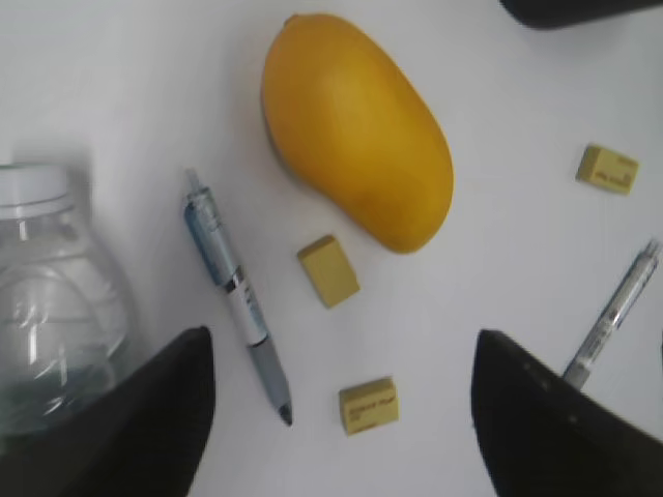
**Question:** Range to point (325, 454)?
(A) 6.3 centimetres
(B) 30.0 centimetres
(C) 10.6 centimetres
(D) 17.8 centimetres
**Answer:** (B) 30.0 centimetres

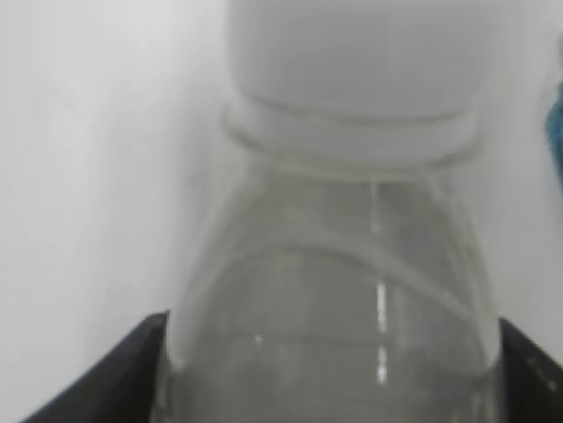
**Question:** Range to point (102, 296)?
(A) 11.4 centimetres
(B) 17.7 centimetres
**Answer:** (B) 17.7 centimetres

